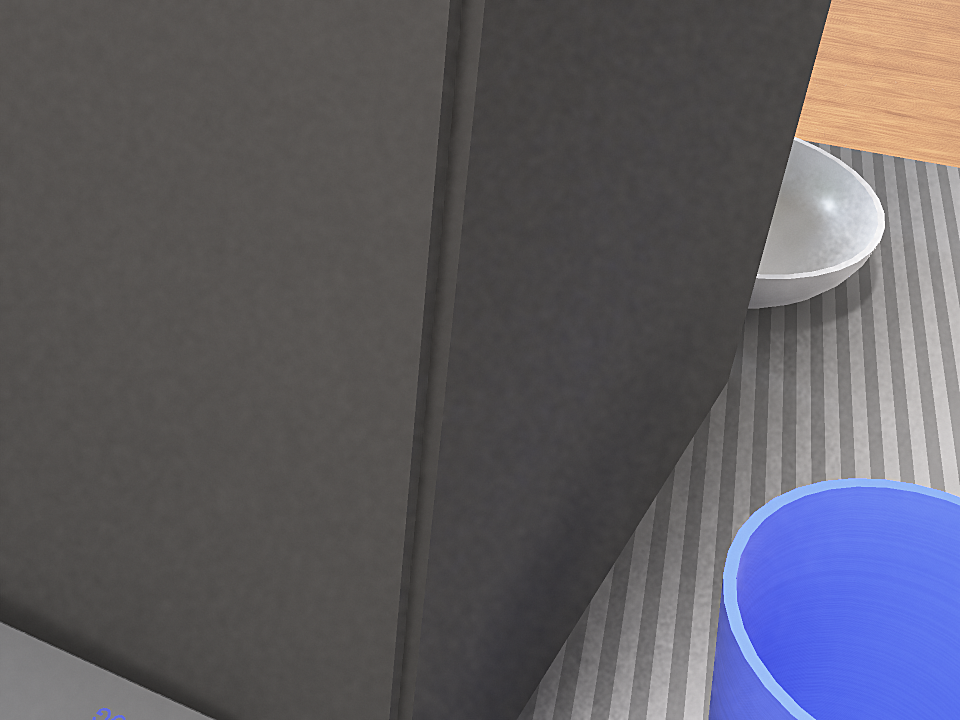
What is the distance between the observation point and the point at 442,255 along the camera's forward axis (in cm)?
21.2

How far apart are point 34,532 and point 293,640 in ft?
0.240

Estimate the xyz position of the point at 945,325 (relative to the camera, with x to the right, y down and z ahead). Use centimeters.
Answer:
(20.0, -1.5, 56.9)

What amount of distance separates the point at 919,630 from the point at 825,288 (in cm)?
21.5

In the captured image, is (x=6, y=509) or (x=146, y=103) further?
(x=6, y=509)

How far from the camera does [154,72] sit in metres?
0.216

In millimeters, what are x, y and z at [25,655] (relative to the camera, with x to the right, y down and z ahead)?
(-109, 71, 319)

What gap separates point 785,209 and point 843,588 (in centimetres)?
29.7

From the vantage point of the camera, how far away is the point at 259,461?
10.10 inches

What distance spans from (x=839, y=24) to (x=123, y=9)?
2.451 metres

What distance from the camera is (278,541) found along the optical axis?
267 mm

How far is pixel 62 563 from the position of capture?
0.312 meters

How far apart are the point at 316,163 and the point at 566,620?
8.95 inches

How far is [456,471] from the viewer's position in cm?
25.0

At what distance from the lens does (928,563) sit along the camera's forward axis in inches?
13.31

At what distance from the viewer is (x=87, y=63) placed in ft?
0.728

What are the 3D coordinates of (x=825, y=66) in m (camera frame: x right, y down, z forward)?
(0.608, -0.516, 2.327)

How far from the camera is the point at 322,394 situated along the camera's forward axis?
0.238 meters

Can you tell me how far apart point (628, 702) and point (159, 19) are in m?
0.262

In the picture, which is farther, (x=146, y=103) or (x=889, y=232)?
(x=889, y=232)

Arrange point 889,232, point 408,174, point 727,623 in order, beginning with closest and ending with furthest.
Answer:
point 408,174, point 727,623, point 889,232

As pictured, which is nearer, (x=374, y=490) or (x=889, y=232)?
(x=374, y=490)

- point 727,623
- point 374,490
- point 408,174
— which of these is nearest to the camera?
point 408,174
